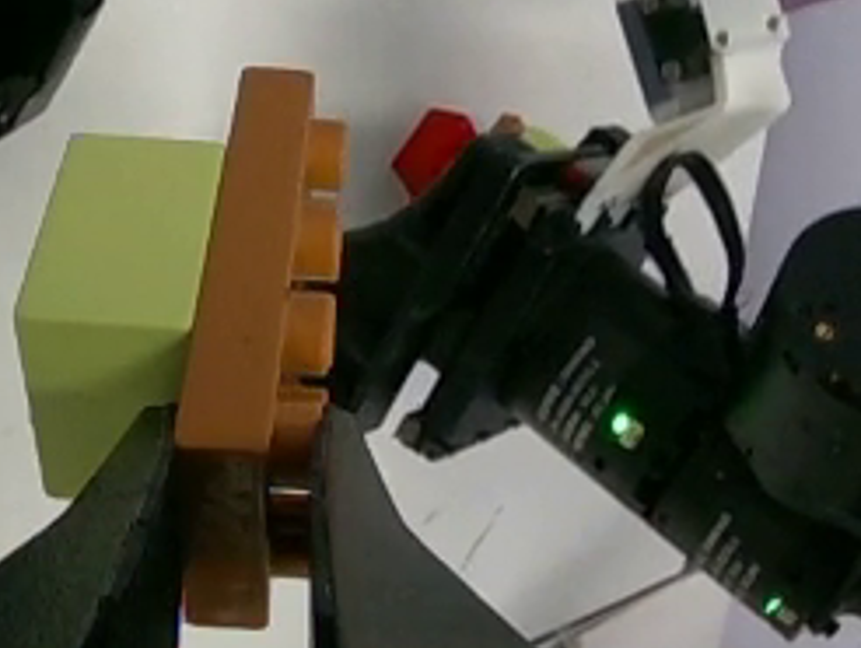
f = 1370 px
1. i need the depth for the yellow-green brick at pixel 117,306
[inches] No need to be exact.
I'd estimate 6 in.
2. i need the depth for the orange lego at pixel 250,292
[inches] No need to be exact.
I'd estimate 6 in.
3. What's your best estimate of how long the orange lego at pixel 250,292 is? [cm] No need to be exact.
It's 7 cm long.
